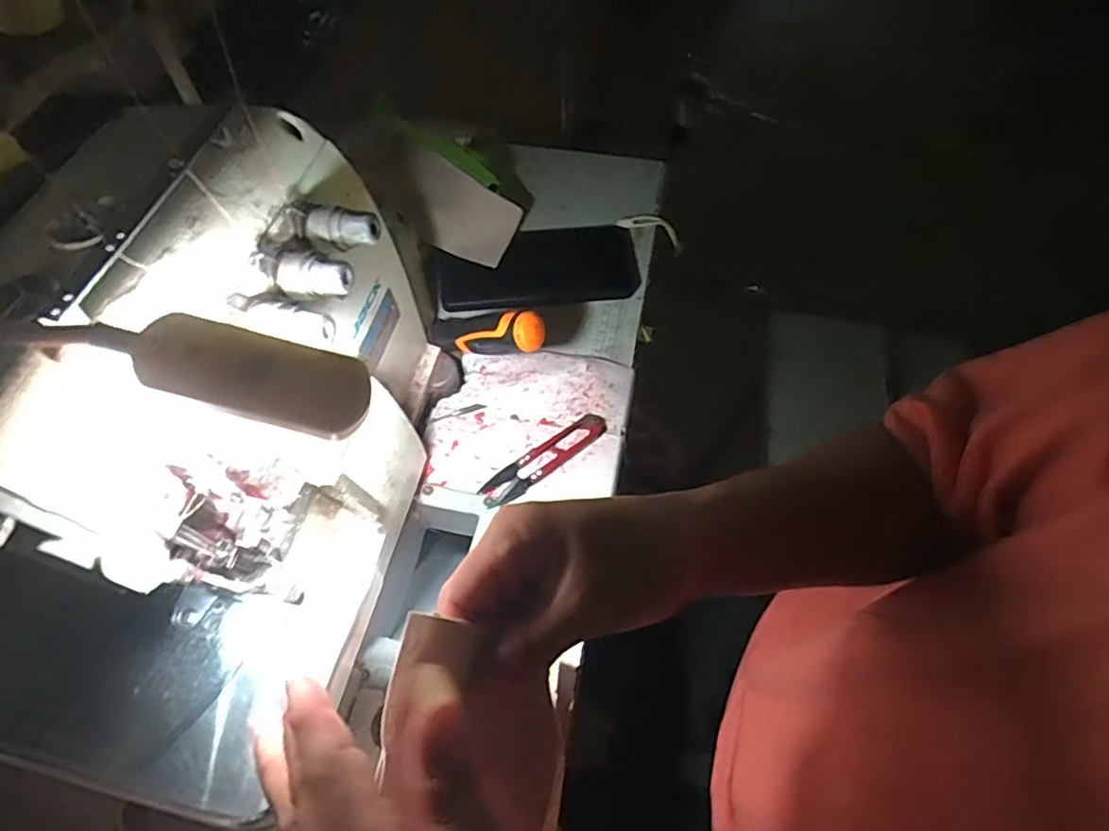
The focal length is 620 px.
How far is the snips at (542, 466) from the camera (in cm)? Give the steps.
Edge pixels: (482, 501), (605, 420)
True size ≈ 10.7 cm
Apparent size = √((605 − 482)² + (501 − 420)²) = 147 px
Distance = focal length × true size ÷ apparent size = 620 × 10.7 ÷ 147 = 45.1 cm
